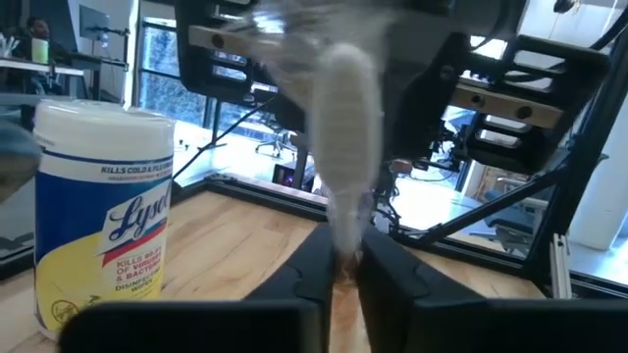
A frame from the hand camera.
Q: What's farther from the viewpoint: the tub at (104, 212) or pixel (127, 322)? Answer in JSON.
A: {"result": "tub at (104, 212)"}
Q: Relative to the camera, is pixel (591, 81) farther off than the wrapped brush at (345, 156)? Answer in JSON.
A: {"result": true}
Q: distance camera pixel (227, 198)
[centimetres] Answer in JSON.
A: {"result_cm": 72.9}
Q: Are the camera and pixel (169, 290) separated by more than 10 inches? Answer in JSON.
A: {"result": true}
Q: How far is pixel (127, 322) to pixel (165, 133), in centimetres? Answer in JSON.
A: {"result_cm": 28.3}
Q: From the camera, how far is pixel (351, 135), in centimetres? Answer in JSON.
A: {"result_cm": 7.5}
